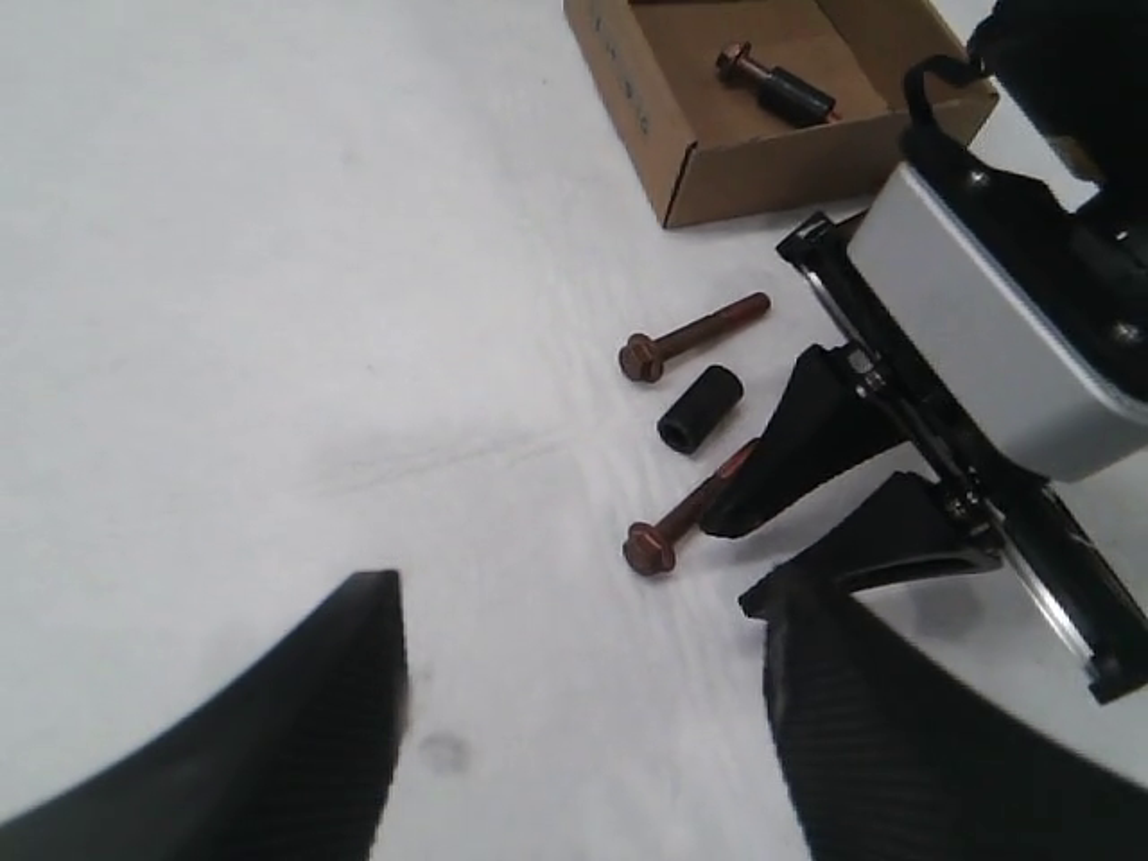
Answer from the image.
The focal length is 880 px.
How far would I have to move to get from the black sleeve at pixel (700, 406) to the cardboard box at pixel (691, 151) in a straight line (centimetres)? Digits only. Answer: 10.5
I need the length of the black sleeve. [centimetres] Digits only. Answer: 3.9
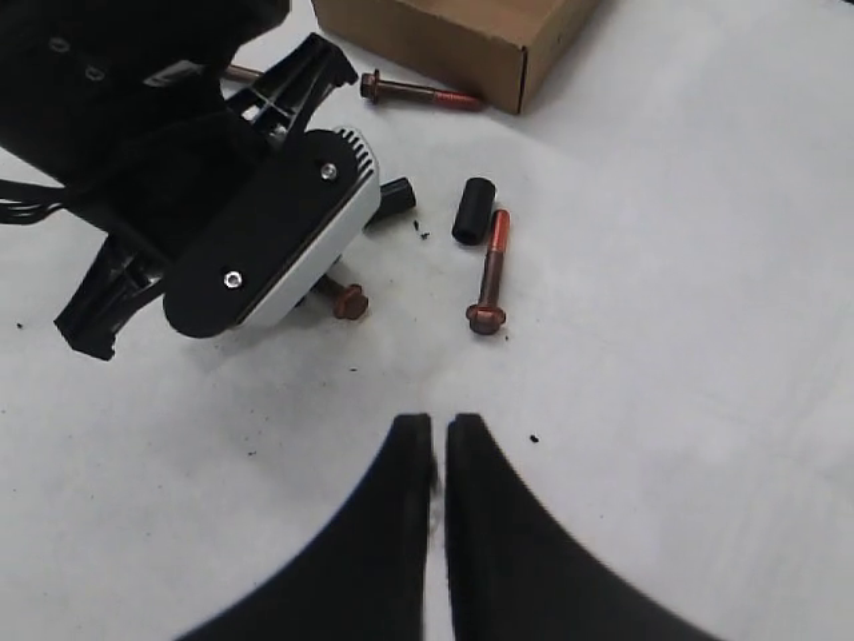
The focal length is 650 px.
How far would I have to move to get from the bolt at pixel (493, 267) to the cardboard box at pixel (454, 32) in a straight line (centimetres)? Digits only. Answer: 13.4
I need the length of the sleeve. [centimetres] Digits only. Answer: 3.9
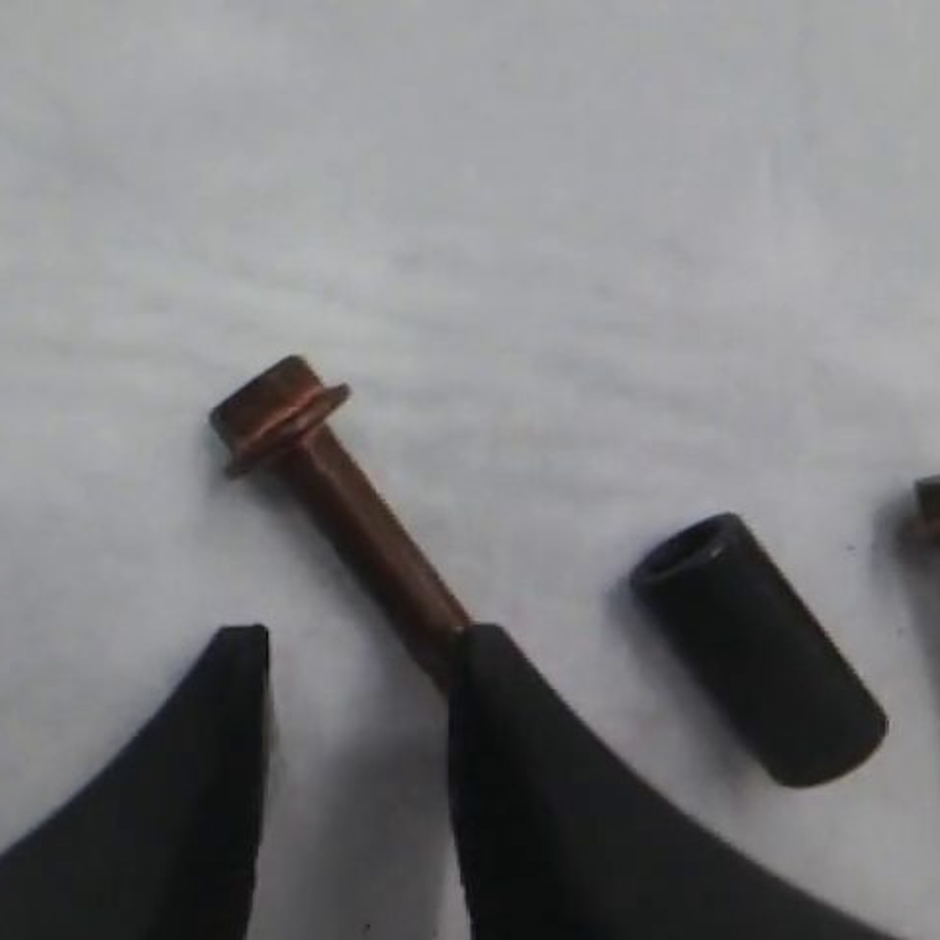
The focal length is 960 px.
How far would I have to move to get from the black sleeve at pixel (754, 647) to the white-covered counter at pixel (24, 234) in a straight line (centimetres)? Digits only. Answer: 11.0
